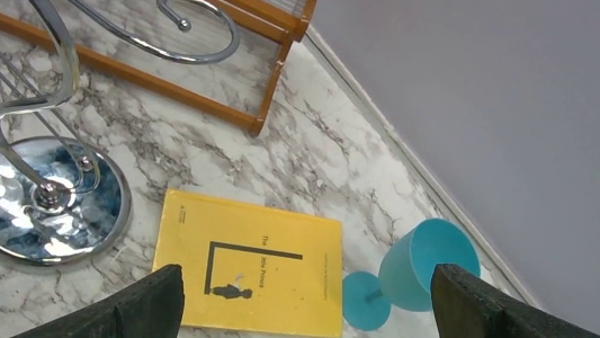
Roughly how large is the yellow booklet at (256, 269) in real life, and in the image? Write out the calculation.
Real size ≈ 21.3 cm
Edges: (155, 253), (341, 284)
Size in pixels = √((341 - 155)² + (284 - 253)²) = 189 px
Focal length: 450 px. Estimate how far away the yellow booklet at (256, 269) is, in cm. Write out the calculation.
Distance = focal length · real size / size in pixels = 450 · 21.3 / 189 = 50.7 cm
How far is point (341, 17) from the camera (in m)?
0.668
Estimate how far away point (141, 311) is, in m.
0.113
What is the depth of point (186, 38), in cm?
60.1
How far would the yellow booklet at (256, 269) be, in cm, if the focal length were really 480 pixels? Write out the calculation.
Distance = focal length · real size / size in pixels = 480 · 21.3 / 189 = 54.1 cm
